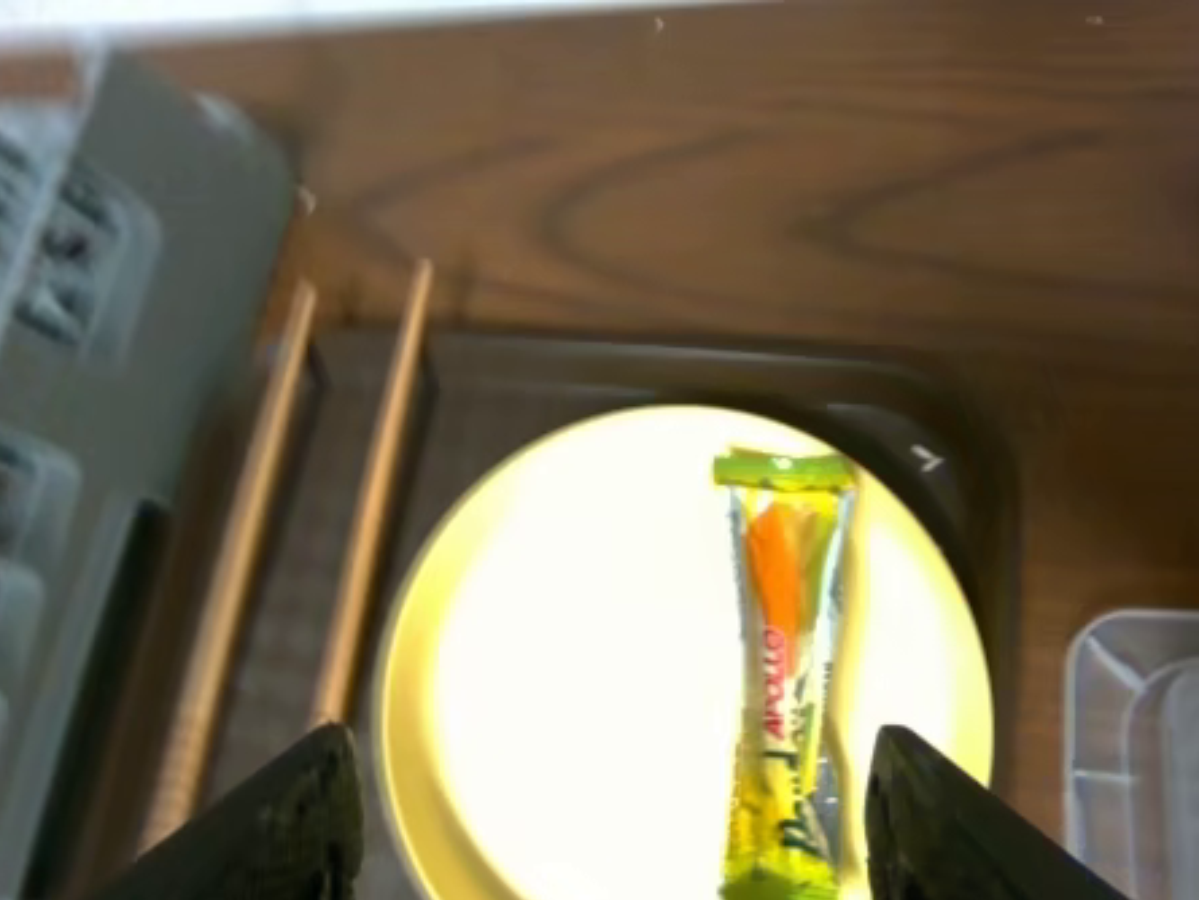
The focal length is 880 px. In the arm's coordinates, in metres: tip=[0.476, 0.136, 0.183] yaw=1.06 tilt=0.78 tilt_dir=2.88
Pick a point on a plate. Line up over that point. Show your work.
Plate: at (561, 677)
Spot straight below the gripper: (749, 786)
Gap right in the image: about -0.060 m
Gap up in the image: about 0.034 m
Image right, in the arm's axes = (cos(yaw), sin(yaw)) = (cos(1.06), sin(1.06)) = (0.489, 0.872)
Image up, in the arm's axes = (-sin(yaw), cos(yaw)) = (-0.872, 0.489)
Move = gap right * image right + gap up * image up = -0.060 * (0.489, 0.872) + 0.034 * (-0.872, 0.489) = (-0.059, -0.036) m
Target = tip + move = (0.476, 0.136) + (-0.059, -0.036) = (0.417, 0.100) m
Length of the move = sqrt((-0.059)^2 + (-0.036)^2) = 0.069 m
Lined up before moving (within 0.02 m)? 0.069 >= 0.02, so no
